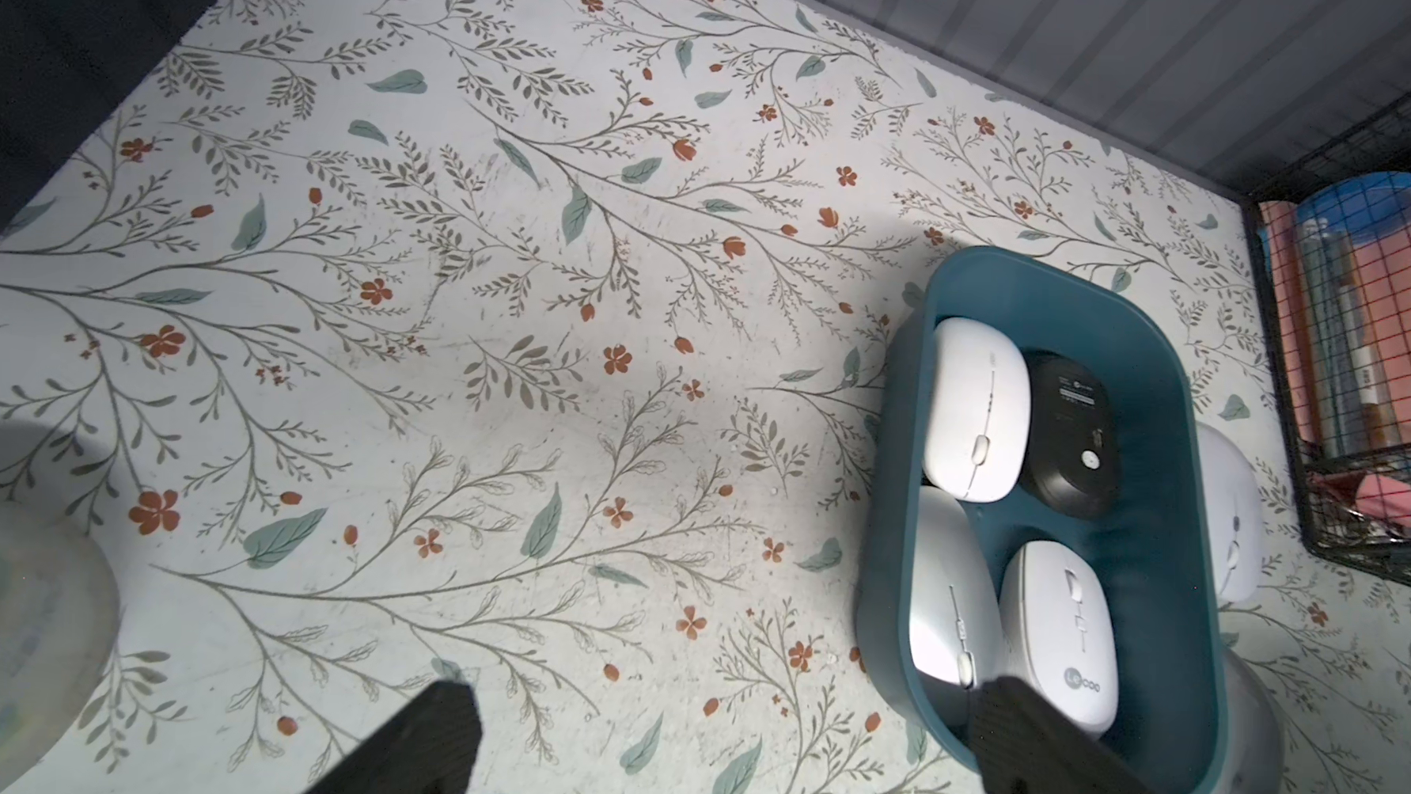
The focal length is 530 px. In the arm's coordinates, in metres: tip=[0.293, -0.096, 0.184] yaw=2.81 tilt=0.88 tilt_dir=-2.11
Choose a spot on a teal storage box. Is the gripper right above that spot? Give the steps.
Teal storage box: pixel (1143, 547)
Spot straight below the gripper: (634, 661)
Error right in the picture ≈ 0.271 m
Error up in the picture ≈ 0.051 m
Picture right, in the arm's axes = (cos(yaw), sin(yaw)) = (cos(2.81), sin(2.81)) = (-0.946, 0.326)
Picture up, in the arm's axes = (-sin(yaw), cos(yaw)) = (-0.326, -0.946)
Move = error right × picture right + error up × picture up = 0.271 × (-0.946, 0.326) + 0.051 × (-0.326, -0.946) = (-0.273, 0.040) m
Target = tip + move = (0.293, -0.096) + (-0.273, 0.040) = (0.020, -0.056) m
Length of the move = √((-0.273)² + 0.040²) = 0.276 m
Lined up (within 0.02 m)? 0.276 ≥ 0.02, so no
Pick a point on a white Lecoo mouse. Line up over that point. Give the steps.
White Lecoo mouse: pixel (953, 609)
Spot straight below the gripper: (634, 661)
Error right in the picture ≈ 0.153 m
Error up in the picture ≈ 0.021 m
Picture right, in the arm's axes = (cos(yaw), sin(yaw)) = (cos(2.81), sin(2.81)) = (-0.946, 0.326)
Picture up, in the arm's axes = (-sin(yaw), cos(yaw)) = (-0.326, -0.946)
Move = error right × picture right + error up × picture up = 0.153 × (-0.946, 0.326) + 0.021 × (-0.326, -0.946) = (-0.152, 0.030) m
Target = tip + move = (0.293, -0.096) + (-0.152, 0.030) = (0.141, -0.066) m
Length of the move = √((-0.152)² + 0.030²) = 0.155 m
Lined up to begin with (within 0.02 m)? 0.155 ≥ 0.02, so no
